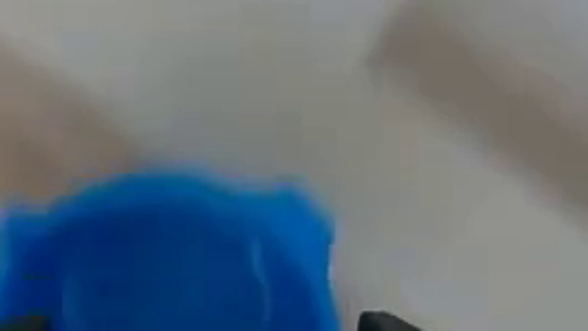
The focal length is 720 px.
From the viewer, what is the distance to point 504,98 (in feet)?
0.669

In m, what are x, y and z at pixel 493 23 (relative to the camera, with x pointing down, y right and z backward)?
(-0.036, 0.049, -0.201)

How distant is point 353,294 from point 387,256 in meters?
0.014

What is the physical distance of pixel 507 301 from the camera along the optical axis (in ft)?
0.696

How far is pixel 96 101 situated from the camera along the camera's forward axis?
18.8cm

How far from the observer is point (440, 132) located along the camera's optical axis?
20.3 cm

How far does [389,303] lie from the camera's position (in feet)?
0.680

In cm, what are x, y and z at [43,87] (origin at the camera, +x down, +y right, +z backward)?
(-2.1, -6.7, -18.5)

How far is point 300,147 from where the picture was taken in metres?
0.198

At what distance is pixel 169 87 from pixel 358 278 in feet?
0.242

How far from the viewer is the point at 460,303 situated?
0.210 metres

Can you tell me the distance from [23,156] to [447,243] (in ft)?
0.388

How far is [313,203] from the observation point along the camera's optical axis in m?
0.200

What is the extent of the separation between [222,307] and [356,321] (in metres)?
0.041

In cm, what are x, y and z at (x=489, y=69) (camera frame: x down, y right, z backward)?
(-2.4, 4.9, -20.2)

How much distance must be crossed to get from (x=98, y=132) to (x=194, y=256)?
42 millimetres

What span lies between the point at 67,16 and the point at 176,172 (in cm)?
5.0

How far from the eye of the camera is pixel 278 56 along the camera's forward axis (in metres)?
0.193
